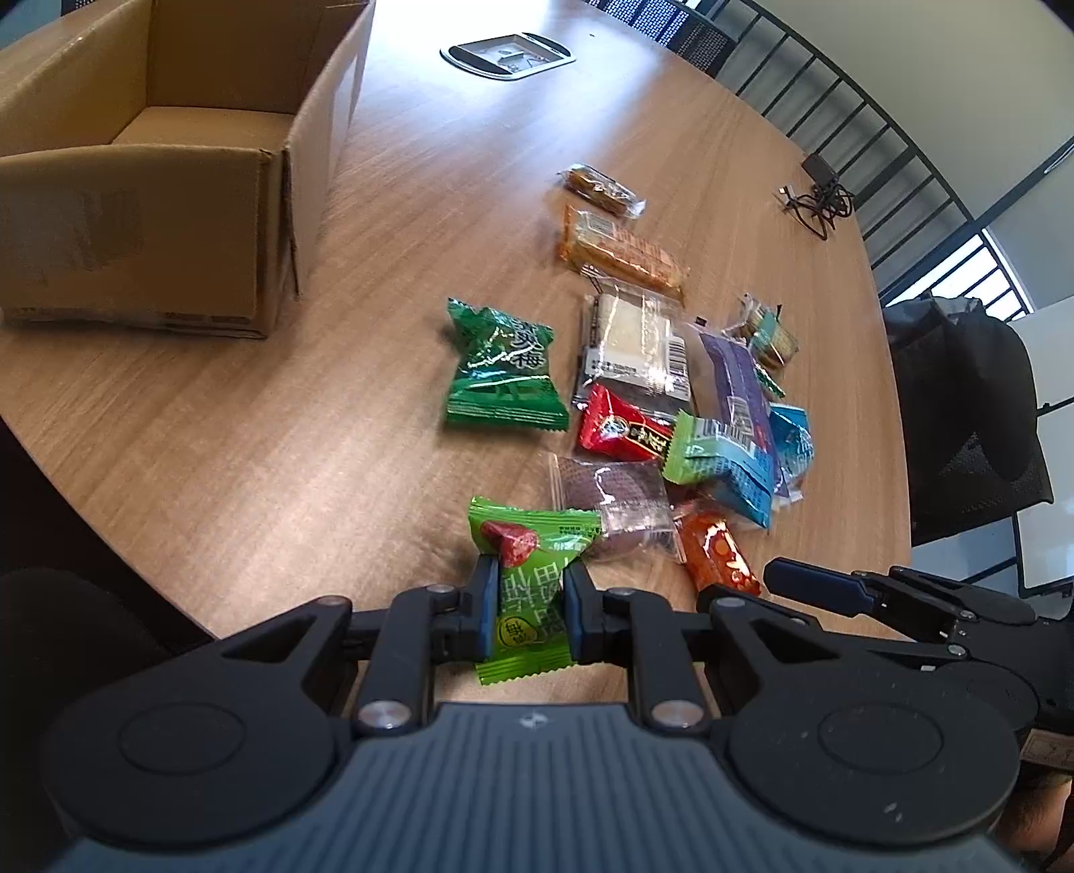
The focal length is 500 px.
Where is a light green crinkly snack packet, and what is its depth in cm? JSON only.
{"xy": [529, 591], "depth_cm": 14.6}
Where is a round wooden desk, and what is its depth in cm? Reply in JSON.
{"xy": [268, 437], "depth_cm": 18.1}
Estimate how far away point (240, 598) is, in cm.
15.2
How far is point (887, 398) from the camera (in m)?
0.455
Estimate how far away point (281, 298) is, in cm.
19.1
